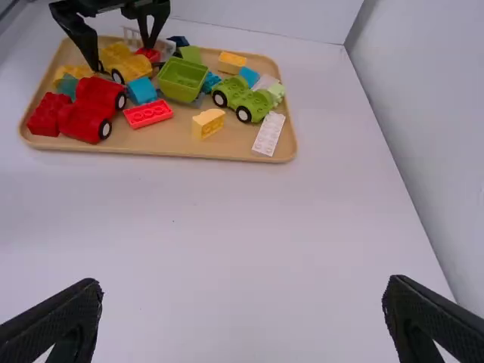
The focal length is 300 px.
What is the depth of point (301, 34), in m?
0.68
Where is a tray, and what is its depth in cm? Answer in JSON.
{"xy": [169, 138], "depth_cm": 42.6}
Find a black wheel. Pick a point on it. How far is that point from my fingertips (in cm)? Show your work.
Where the fingertips would meet: pixel (245, 293), depth ~ 9.5 cm
Black wheel: pixel (219, 98), depth ~ 47.4 cm
Ahead = object depth - fingertip depth = 47.4 - 9.5 = 37.9 cm
Right of the fingertips ~ -3.8 cm
Down from the fingertips ~ -17.3 cm
Distance = sqrt(ahead**2 + right**2 + down**2) = sqrt(37.9**2 + (-3.8)**2 + (-17.3)**2) = 41.8 cm
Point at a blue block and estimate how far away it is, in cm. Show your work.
Location: (251, 76)
Edge pixels: (241, 68), (256, 82)
Size in pixels = sqrt((256 - 241)**2 + (82 - 68)**2) = 21 px
Actual size ~ 3.6 cm
Depth = focal length * actual size / size in pixels = 300 * 3.6 / 21 = 51.4 cm
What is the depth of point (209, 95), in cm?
49.8
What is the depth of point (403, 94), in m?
0.52
